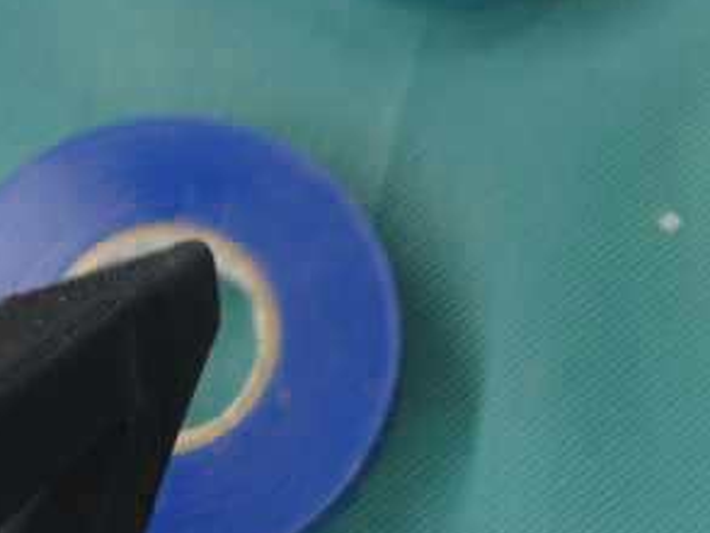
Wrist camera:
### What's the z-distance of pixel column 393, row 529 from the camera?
10.0 in

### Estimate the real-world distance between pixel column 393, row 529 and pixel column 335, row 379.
1.1 in

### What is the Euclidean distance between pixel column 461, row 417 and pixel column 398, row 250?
1.2 in

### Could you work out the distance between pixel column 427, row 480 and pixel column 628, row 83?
3.1 in

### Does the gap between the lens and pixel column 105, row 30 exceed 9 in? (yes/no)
yes

